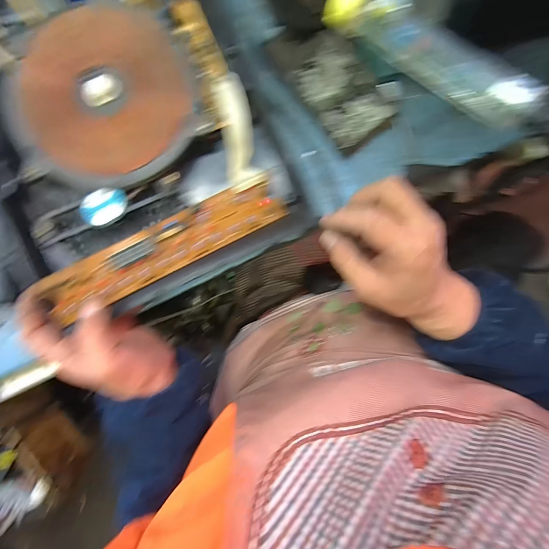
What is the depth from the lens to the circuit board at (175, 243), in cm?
29.3
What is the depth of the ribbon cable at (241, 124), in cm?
28.3
